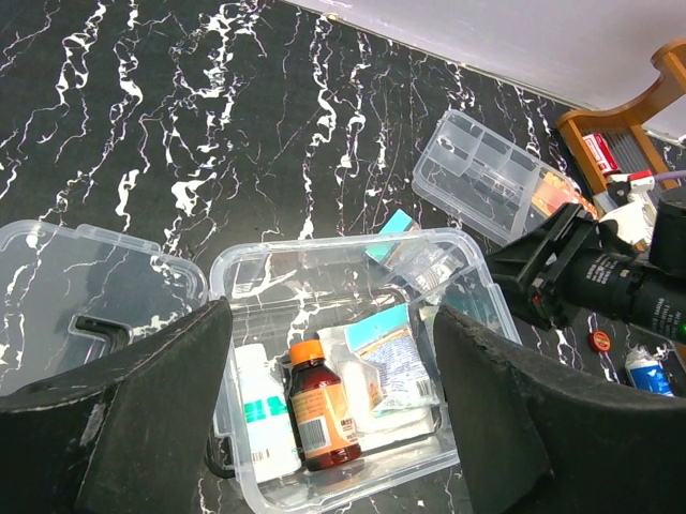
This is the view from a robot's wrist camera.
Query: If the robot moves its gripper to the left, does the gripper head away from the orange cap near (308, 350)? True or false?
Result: False
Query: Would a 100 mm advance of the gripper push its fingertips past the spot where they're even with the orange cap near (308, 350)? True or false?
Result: True
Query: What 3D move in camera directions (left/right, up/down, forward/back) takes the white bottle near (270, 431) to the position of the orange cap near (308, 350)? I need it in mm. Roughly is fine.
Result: 24 mm to the right, then 49 mm up, then 45 mm forward
